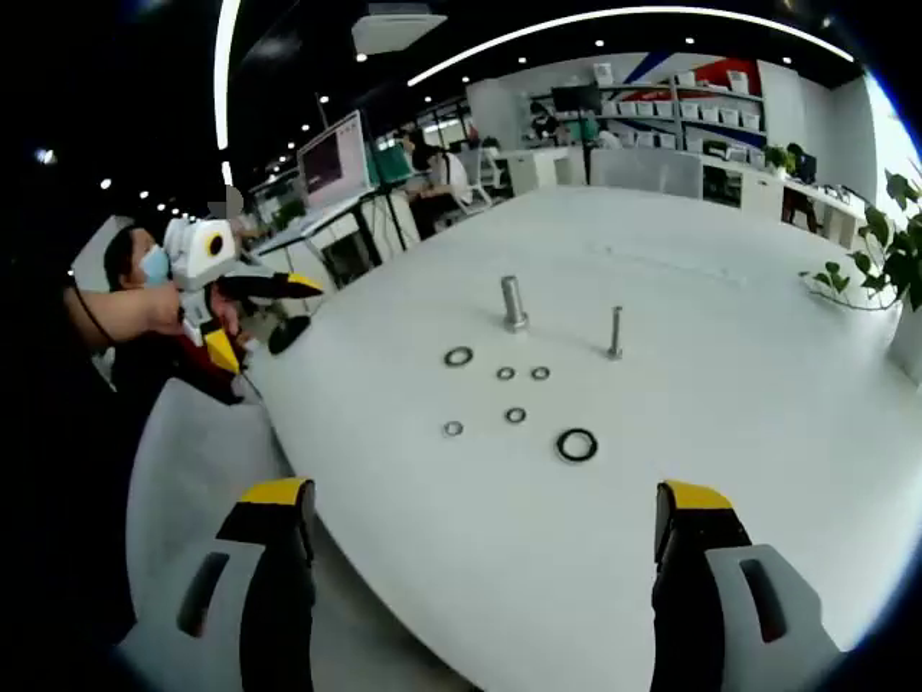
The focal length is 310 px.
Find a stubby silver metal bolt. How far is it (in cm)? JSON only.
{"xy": [516, 317], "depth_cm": 35.9}
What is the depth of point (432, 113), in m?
3.743
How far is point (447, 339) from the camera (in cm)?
38.6
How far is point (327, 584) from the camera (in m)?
0.170
